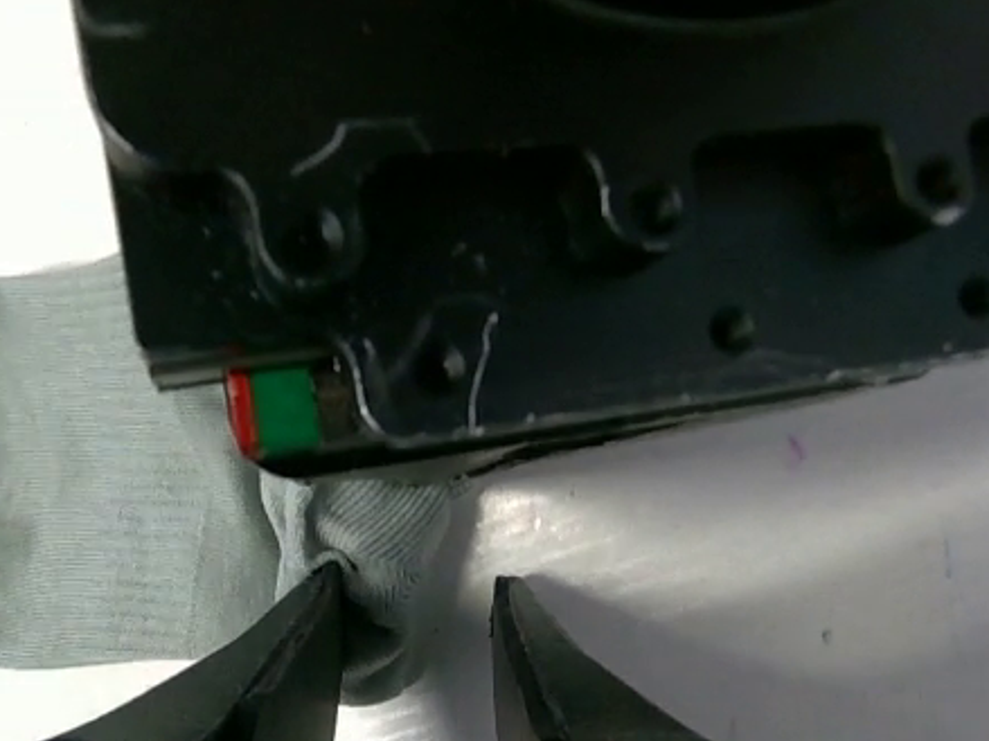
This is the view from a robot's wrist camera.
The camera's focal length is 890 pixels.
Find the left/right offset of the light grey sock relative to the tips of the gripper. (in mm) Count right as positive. -83
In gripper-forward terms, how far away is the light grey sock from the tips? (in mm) 28
